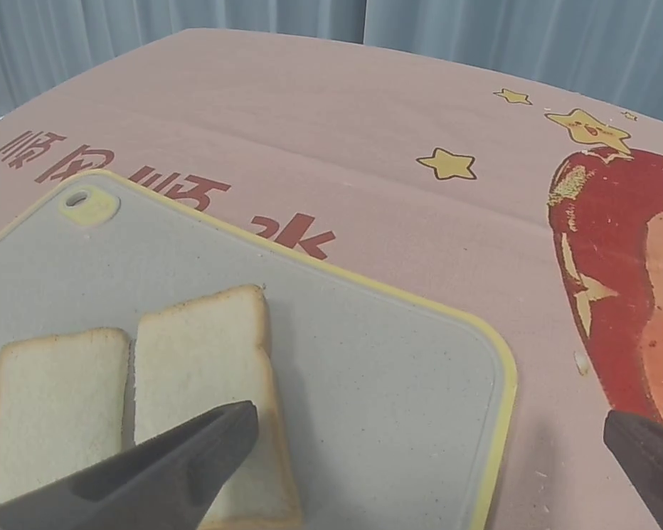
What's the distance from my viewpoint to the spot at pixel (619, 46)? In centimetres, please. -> 55.3 cm
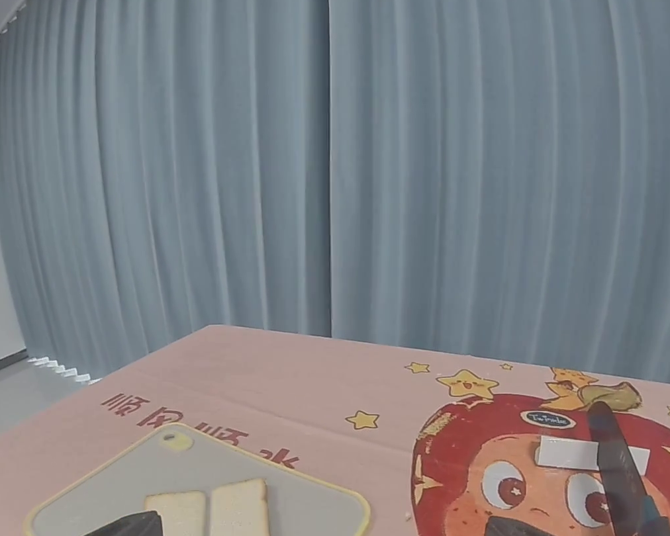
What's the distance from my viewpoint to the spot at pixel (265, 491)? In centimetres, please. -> 23.4 cm
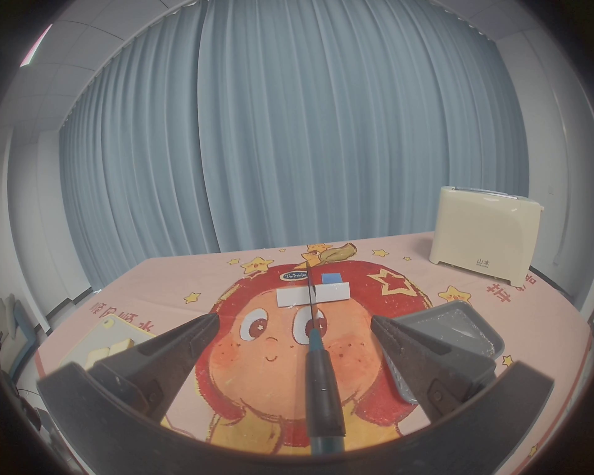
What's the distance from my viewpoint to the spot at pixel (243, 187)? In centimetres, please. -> 88.9 cm
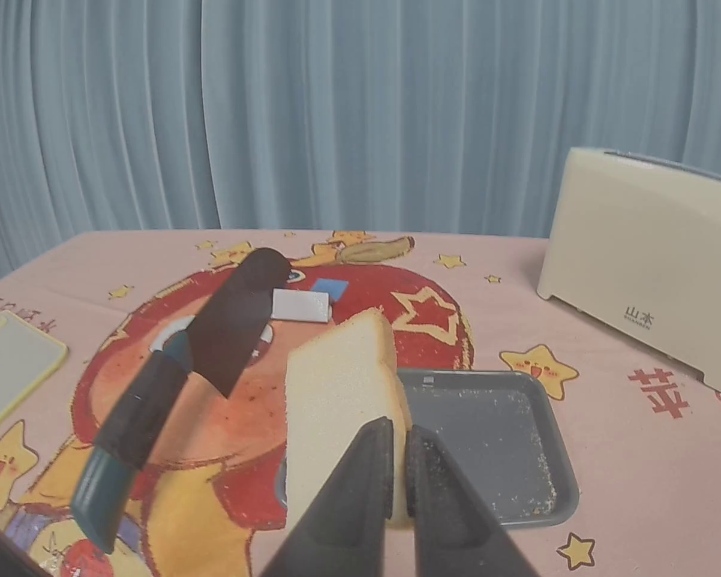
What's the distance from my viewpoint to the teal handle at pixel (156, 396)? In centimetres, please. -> 14.7 cm
